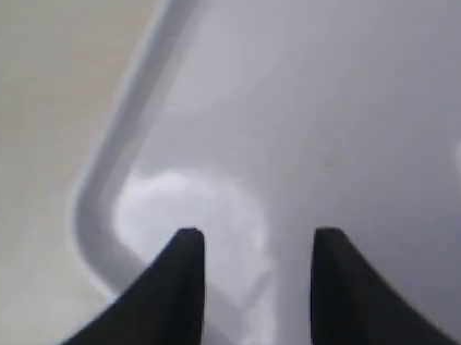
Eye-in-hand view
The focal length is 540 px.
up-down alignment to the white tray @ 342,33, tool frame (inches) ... up 1.3
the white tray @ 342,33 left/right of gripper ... right
